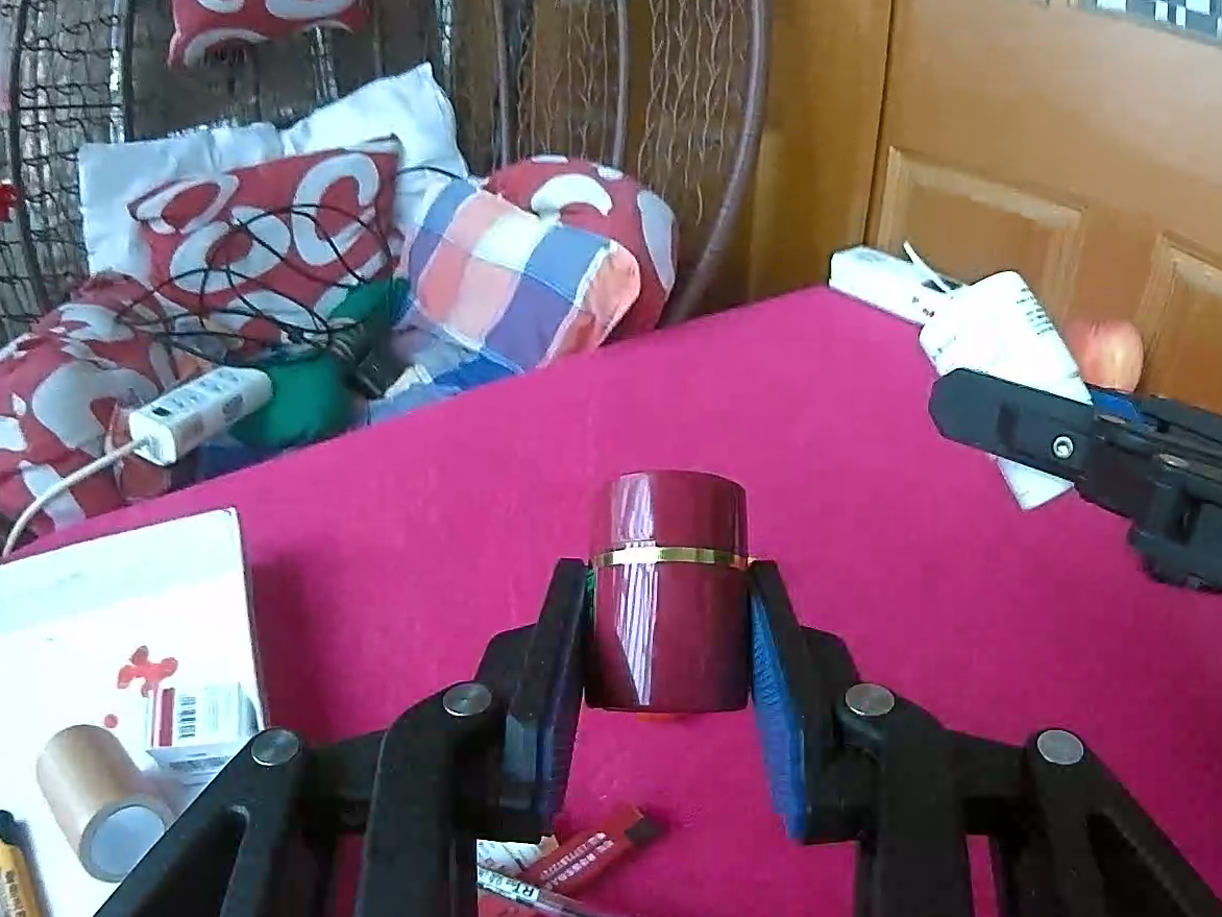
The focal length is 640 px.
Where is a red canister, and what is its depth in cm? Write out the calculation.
Position in the image: (667, 580)
Edges: (668, 471), (668, 715)
Apparent size = 715 − 471 = 244 px
True size ≈ 4.0 cm
Depth = focal length × true size / apparent size = 640 × 4.0 / 244 = 10.5 cm
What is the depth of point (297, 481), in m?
0.372
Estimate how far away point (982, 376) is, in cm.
14.3
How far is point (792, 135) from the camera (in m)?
0.702
